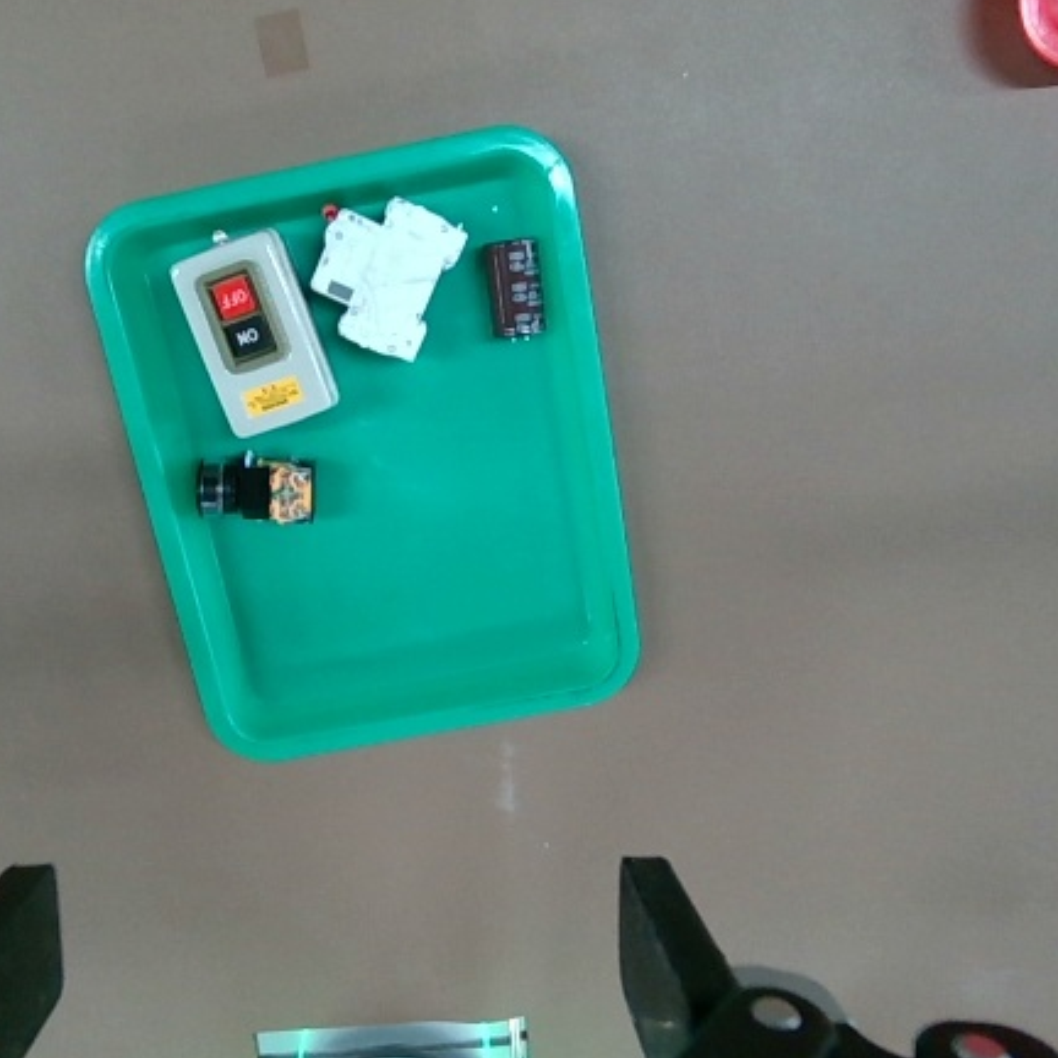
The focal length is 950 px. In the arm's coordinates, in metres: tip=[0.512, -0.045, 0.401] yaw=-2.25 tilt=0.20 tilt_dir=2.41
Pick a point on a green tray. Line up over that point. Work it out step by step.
Green tray: at (454, 593)
Where the gripper would land: (393, 431)
Gap right in the picture ≈ 0.035 m
Gap up in the picture ≈ -0.100 m
Picture right, in the arm's axes = (cos(yaw), sin(yaw)) = (cos(-2.25), sin(-2.25)) = (-0.628, -0.778)
Picture up, in the arm's axes = (-sin(yaw), cos(yaw)) = (0.778, -0.628)
Move = gap right × picture right + gap up × picture up = 0.035 × (-0.628, -0.778) + (-0.100) × (0.778, -0.628) = (-0.100, 0.036) m
New position = tip + move = (0.512, -0.045) + (-0.100, 0.036) = (0.412, -0.009) m
Length of the move = √((-0.100)² + 0.036²) = 0.106 m
Lined up before moving (within 0.02 m)? 0.106 ≥ 0.02, so no
